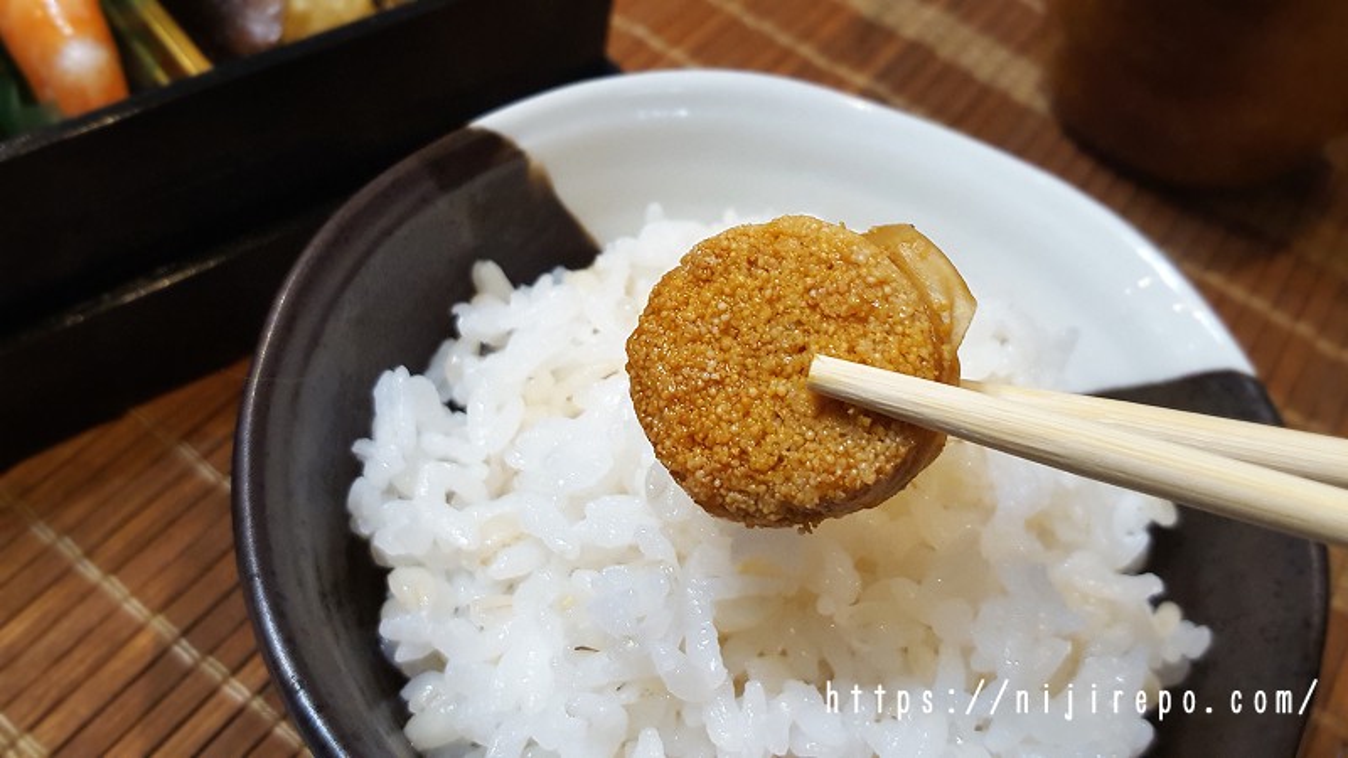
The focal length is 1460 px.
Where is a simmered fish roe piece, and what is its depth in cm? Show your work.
Position in the image: (765, 357)
Endpoints: (664, 462), (941, 256)
Size in pixels = sqrt((941 - 664)**2 + (462 - 256)**2) = 345 px
Physical size ~ 3.4 cm
Distance = focal length * physical size / size in pixels = 1460 * 3.4 / 345 = 14.4 cm
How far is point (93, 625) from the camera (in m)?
0.185
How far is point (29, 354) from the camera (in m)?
0.189
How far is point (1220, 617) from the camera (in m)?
0.170
